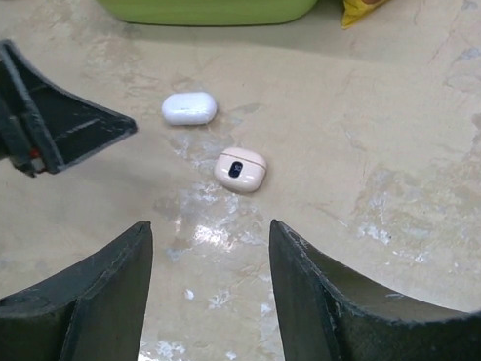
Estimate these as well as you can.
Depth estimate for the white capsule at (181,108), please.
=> Maybe 0.449 metres.
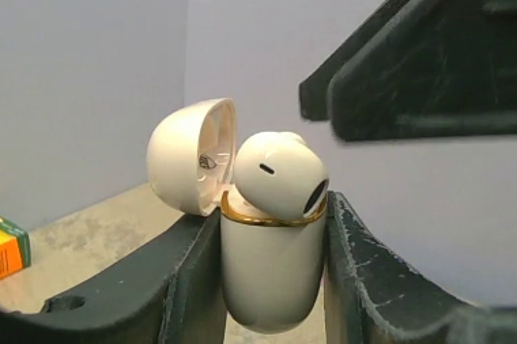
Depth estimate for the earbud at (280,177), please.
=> Maybe 0.101 metres.
